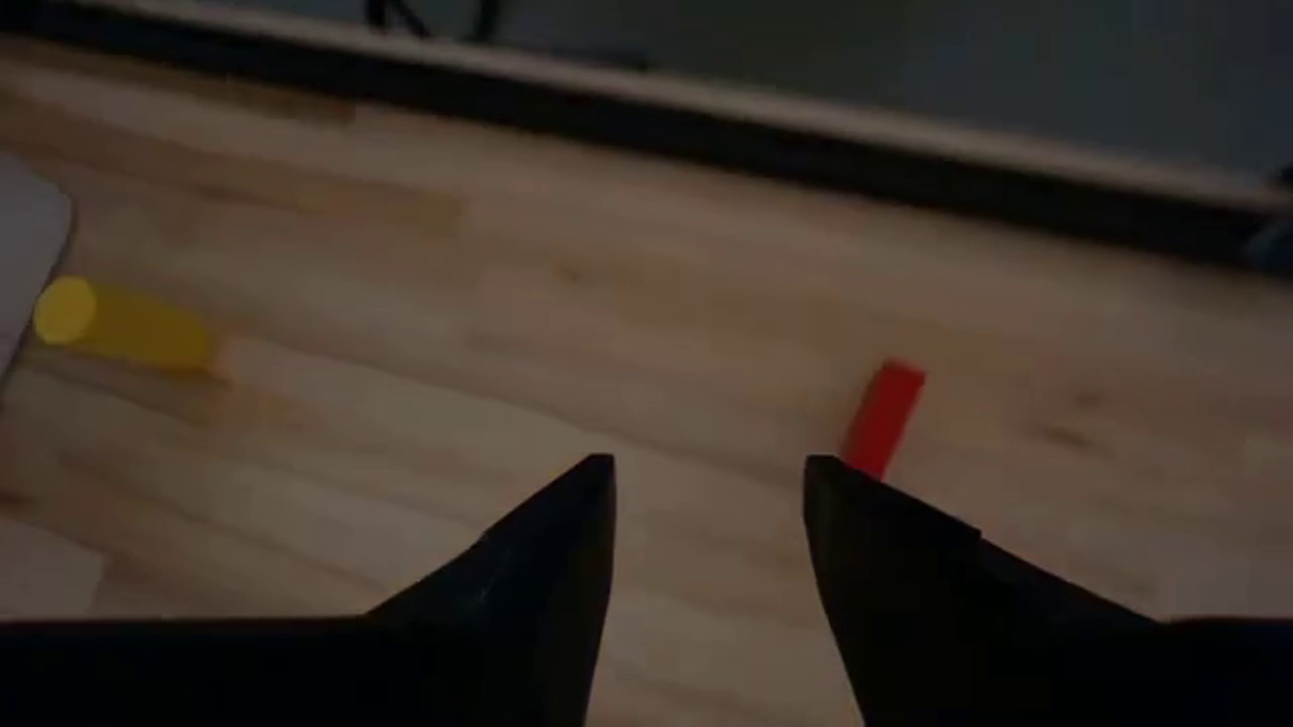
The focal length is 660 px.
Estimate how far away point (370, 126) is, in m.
0.33
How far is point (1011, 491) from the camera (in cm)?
25.5
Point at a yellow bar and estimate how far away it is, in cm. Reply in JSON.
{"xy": [122, 322], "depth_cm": 28.0}
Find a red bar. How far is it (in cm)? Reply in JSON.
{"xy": [885, 417], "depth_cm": 24.5}
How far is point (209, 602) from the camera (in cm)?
29.9
